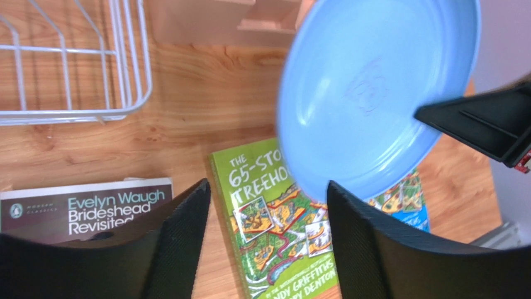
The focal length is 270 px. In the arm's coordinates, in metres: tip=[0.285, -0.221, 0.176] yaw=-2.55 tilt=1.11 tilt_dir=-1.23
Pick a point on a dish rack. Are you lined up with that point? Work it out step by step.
Dish rack: pixel (76, 67)
Spot straight below the gripper: (198, 192)
Error right in the image ≈ -0.125 m
Error up in the image ≈ 0.114 m
Image right, in the arm's axes = (cos(yaw), sin(yaw)) = (cos(-2.55), sin(-2.55)) = (-0.830, -0.558)
Image up, in the arm's axes = (-sin(yaw), cos(yaw)) = (0.558, -0.830)
Move = error right × image right + error up × image up = -0.125 × (-0.830, -0.558) + 0.114 × (0.558, -0.830) = (0.167, -0.025) m
New position = tip + move = (0.285, -0.221) + (0.167, -0.025) = (0.452, -0.246) m
Distance to move = √(0.167² + (-0.025)²) = 0.169 m
Lined up (within 0.02 m)? 0.169 ≥ 0.02, so no
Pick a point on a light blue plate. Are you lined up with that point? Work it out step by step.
Light blue plate: pixel (380, 61)
Spot straight below the gripper: (198, 192)
Error right in the image ≈ 0.099 m
Error up in the image ≈ 0.100 m
Image right, in the arm's axes = (cos(yaw), sin(yaw)) = (cos(-2.55), sin(-2.55)) = (-0.830, -0.558)
Image up, in the arm's axes = (-sin(yaw), cos(yaw)) = (0.558, -0.830)
Move = error right × image right + error up × image up = 0.099 × (-0.830, -0.558) + 0.100 × (0.558, -0.830) = (-0.026, -0.138) m
New position = tip + move = (0.285, -0.221) + (-0.026, -0.138) = (0.259, -0.359) m
Distance to move = √((-0.026)² + (-0.138)²) = 0.140 m
Lined up (within 0.02 m)? 0.140 ≥ 0.02, so no
